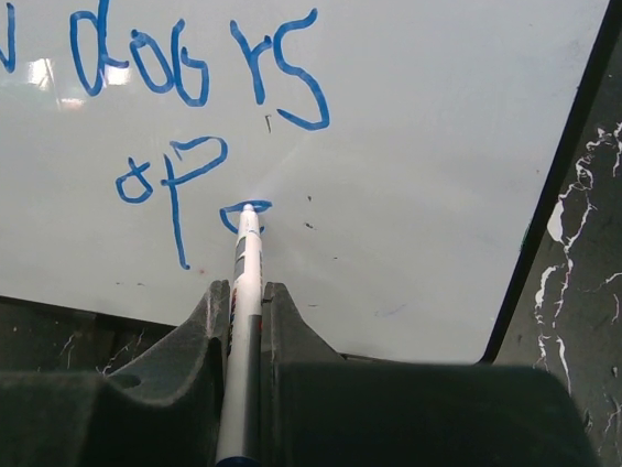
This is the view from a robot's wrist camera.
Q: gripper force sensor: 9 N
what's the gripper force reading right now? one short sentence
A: The gripper force sensor reads 9 N.
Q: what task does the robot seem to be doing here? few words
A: Writing letters on a whiteboard
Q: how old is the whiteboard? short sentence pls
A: I can't tell the whiteboard's age from a photo.
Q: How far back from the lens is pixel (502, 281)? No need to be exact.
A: 21 centimeters
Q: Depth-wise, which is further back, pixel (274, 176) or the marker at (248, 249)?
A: Pixel (274, 176)
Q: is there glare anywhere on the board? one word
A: Yes
